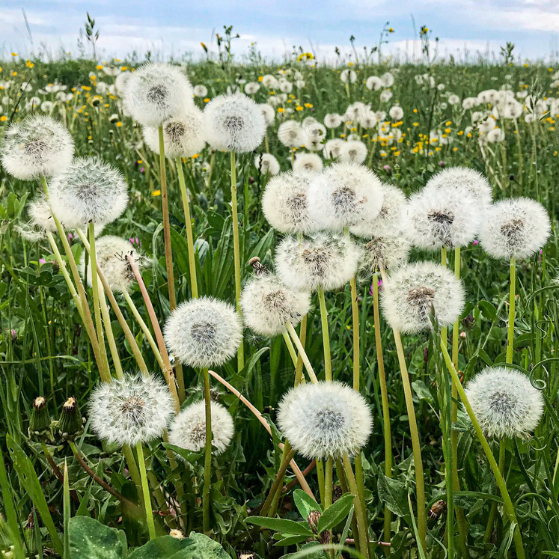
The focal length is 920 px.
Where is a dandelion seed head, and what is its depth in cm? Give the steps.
Location: (325, 420)
Endpoints: (277, 412), (372, 426)
Apparent span = sqrt((372 - 277)^2 + (426 - 412)^2) = 96 px
Physical span ≈ 4.4 cm
Distance from the camera = focal length * physical span / apparent span = 920 * 4.4 / 96 = 42.2 cm
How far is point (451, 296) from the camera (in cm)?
44.4
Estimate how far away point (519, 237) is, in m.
0.479
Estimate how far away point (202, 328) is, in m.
0.480
